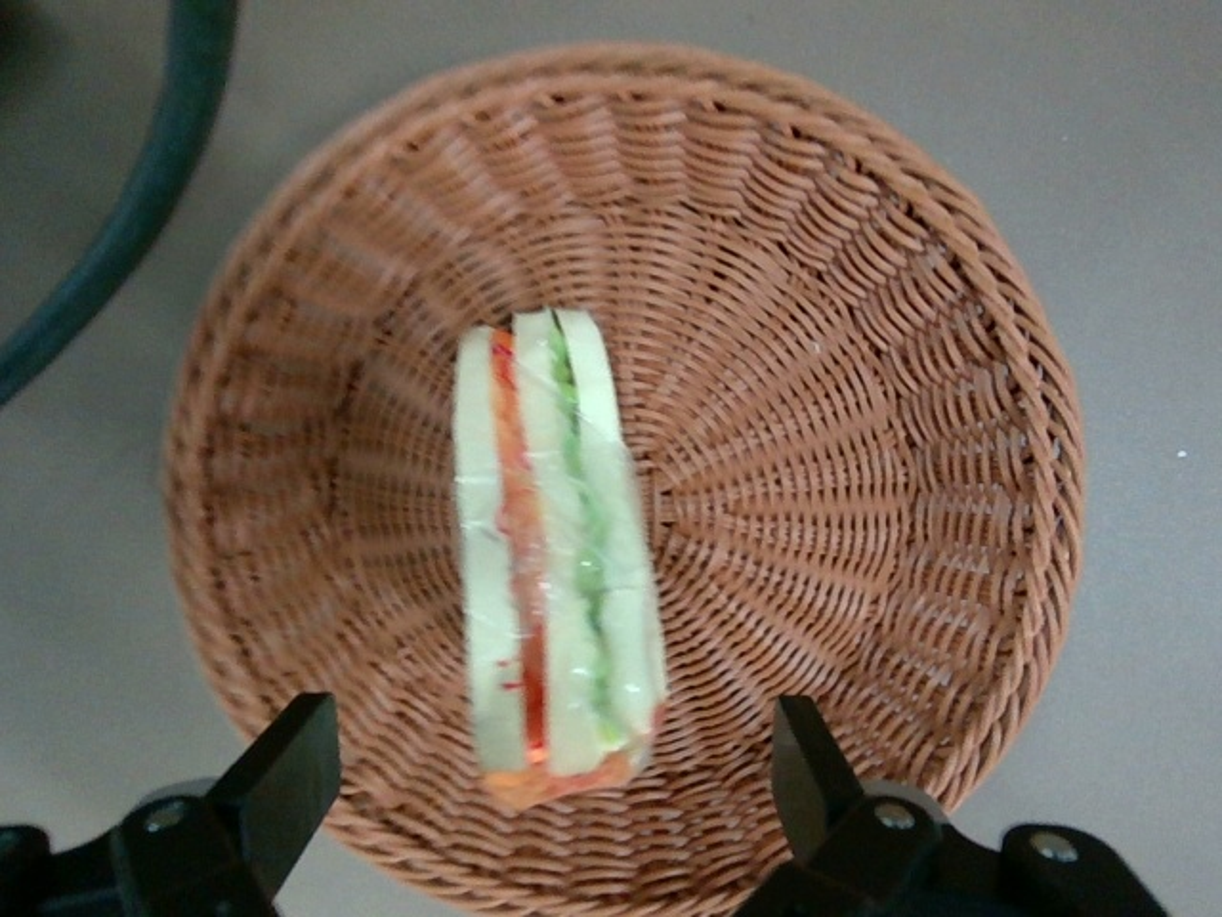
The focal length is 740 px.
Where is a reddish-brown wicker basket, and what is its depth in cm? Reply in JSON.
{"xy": [860, 440], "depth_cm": 26.6}
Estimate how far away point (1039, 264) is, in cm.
27.0
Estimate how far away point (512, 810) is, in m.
0.280
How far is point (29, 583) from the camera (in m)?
0.309
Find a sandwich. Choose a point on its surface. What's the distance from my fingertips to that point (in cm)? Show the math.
Where the fingertips would meet: pixel (561, 705), depth ≈ 16.3 cm
Sandwich: pixel (556, 562), depth ≈ 19.2 cm
Ahead = object depth − fingertip depth = 19.2 − 16.3 = 2.9 cm
Right of the fingertips ≈ -0.3 cm
Down from the fingertips ≈ -2.8 cm
Straight-line distance = √(ahead² + right² + down²) = √(2.9² + (-0.3)² + (-2.8)²) = 4.0 cm
